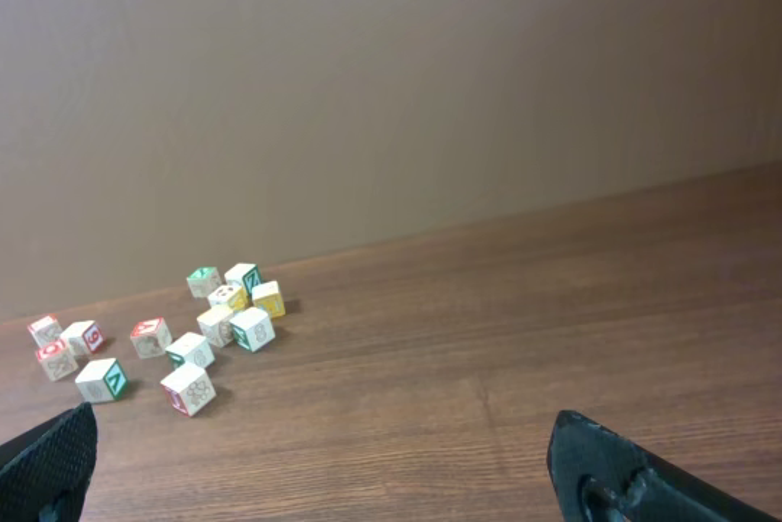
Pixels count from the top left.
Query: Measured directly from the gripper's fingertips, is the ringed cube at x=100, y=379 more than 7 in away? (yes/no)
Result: yes
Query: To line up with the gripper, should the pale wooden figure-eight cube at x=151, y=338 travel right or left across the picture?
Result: right
